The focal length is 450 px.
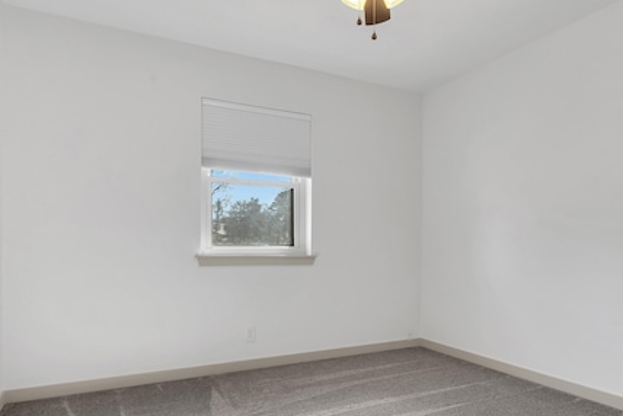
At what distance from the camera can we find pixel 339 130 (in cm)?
404

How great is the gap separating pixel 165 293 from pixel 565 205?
290 cm

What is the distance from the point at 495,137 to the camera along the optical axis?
3609 millimetres

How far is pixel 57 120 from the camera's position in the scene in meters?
3.06

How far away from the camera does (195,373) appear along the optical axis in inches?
130

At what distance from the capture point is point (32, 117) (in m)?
2.99

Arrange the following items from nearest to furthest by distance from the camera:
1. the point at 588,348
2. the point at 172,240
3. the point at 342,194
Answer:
1. the point at 588,348
2. the point at 172,240
3. the point at 342,194

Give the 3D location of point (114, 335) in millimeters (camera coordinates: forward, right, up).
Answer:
(3096, -1350, -884)

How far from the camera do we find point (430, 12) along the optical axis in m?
2.93

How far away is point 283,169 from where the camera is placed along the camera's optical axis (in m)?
3.79

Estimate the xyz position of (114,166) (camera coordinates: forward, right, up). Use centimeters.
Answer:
(319, -135, 27)

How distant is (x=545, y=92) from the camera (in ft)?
10.6

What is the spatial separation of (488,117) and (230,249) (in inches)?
93.2

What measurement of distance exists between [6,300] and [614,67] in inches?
159

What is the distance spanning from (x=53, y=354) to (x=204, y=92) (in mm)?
2103

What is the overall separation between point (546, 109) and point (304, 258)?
216 centimetres

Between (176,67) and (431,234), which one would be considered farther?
(431,234)

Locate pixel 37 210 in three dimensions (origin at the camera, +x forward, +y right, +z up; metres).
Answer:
(2.97, -1.75, -0.02)

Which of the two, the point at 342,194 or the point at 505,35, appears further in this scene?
the point at 342,194

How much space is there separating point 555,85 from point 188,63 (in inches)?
105

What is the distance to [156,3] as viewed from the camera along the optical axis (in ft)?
9.67

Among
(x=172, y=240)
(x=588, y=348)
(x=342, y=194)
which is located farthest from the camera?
(x=342, y=194)

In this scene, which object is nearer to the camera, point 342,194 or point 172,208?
point 172,208
